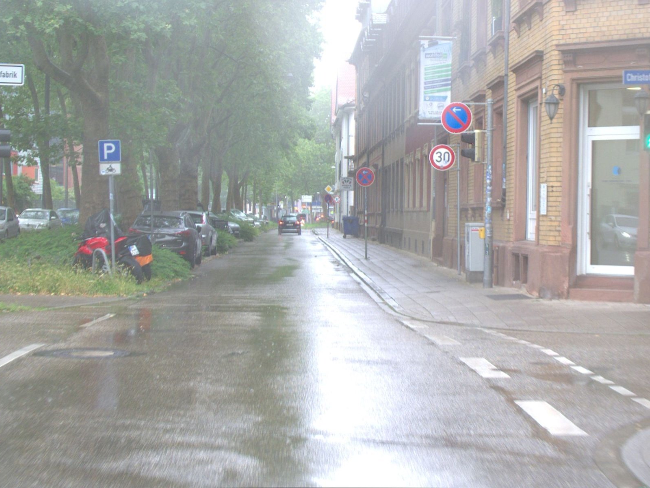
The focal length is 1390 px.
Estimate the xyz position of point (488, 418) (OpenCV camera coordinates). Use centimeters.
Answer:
(117, 124, 1000)

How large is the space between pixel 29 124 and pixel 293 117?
4588cm

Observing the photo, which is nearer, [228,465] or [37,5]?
[228,465]

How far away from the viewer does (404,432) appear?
9.29 meters

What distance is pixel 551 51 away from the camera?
23259mm

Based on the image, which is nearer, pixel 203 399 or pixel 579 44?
pixel 203 399

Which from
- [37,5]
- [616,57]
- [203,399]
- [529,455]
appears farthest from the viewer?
[37,5]

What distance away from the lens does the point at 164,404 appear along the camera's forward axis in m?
10.3

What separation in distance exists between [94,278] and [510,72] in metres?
9.25

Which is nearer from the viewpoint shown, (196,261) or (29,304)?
(29,304)

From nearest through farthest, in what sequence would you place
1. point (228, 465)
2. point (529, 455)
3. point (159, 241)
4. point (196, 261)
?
1. point (228, 465)
2. point (529, 455)
3. point (159, 241)
4. point (196, 261)

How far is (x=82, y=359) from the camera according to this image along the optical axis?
868 inches

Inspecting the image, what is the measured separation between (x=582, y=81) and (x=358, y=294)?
6415 millimetres

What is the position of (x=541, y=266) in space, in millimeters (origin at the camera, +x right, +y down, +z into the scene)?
(3613, 376, 23195)

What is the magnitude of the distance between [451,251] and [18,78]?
1794 cm

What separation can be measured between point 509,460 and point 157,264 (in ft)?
69.3

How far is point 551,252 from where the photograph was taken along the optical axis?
884 inches

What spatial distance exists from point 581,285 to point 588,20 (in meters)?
4.11

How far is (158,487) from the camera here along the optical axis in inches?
293

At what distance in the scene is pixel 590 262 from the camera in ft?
72.1

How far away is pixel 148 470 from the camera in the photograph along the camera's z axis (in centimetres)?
795

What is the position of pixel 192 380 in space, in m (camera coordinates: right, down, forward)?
(-1.13, 1.15, 11.92)

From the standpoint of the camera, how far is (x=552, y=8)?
2285cm
